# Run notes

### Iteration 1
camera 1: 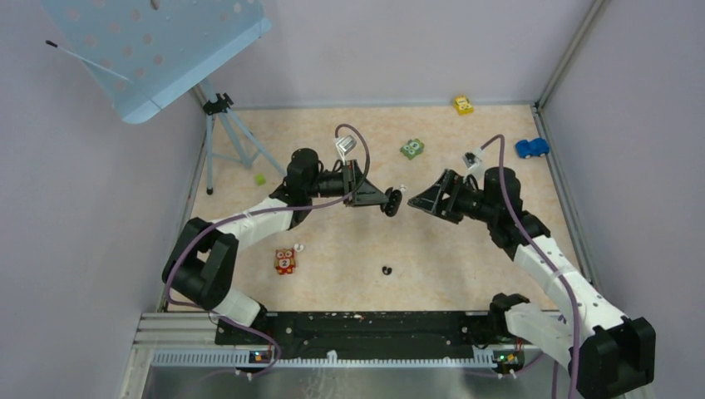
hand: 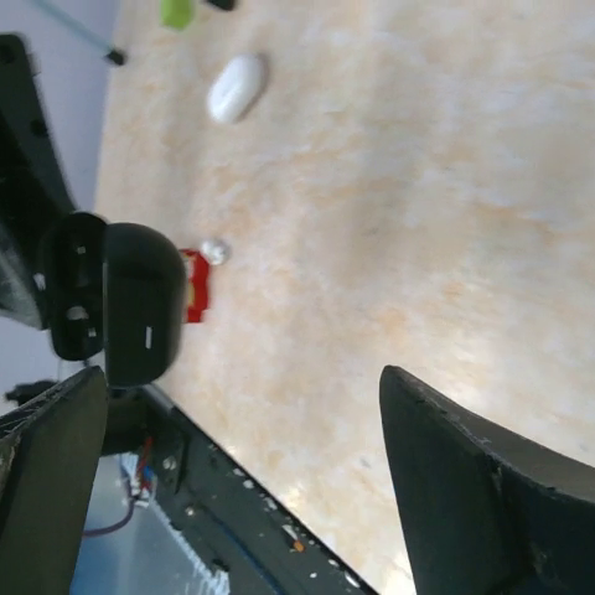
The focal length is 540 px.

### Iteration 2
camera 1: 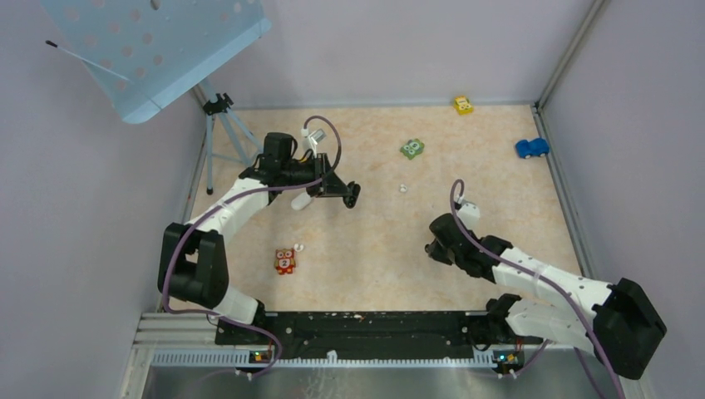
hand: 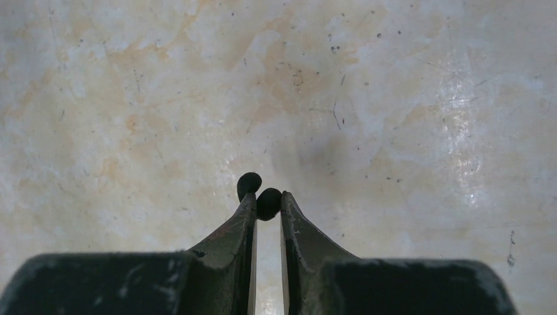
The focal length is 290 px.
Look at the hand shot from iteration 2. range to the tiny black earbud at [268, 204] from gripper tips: 0.2 inches

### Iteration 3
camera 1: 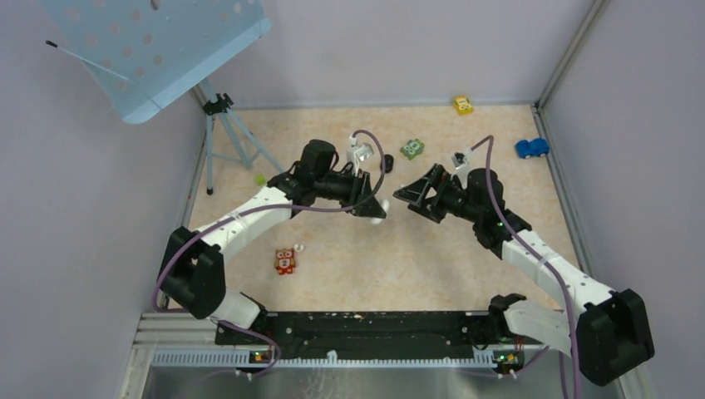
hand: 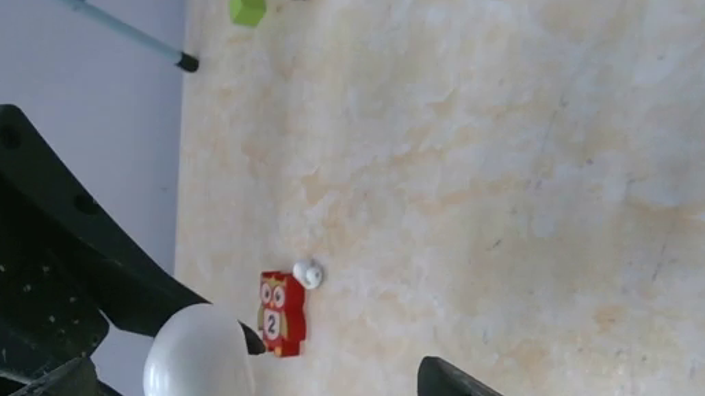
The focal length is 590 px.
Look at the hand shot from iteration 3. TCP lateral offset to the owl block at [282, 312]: right by 0.5 inches
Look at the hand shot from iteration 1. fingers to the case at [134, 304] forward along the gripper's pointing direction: 1.1 inches
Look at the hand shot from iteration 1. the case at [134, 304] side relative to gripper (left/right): left
